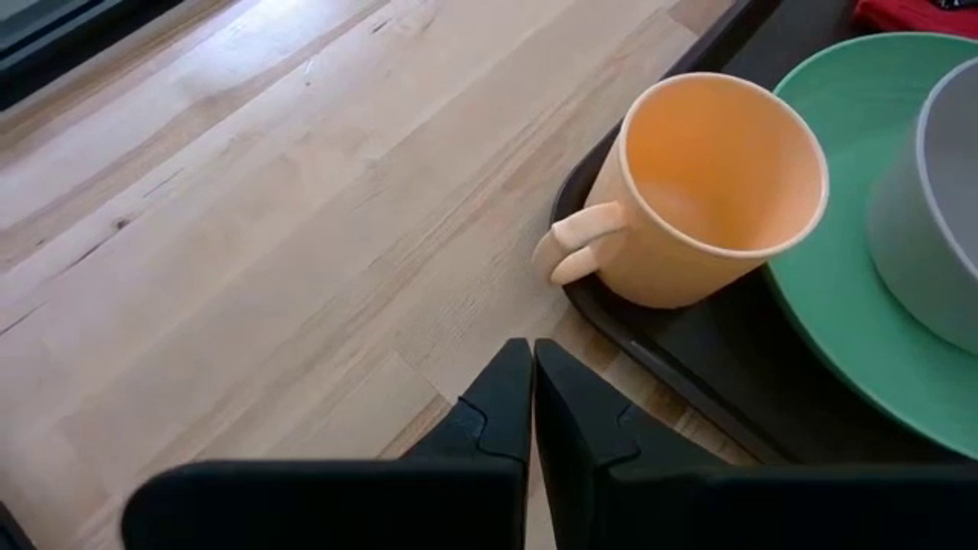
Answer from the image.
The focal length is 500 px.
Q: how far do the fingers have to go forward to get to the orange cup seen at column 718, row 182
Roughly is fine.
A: The orange cup seen at column 718, row 182: 16 centimetres.
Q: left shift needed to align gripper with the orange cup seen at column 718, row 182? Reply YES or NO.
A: NO
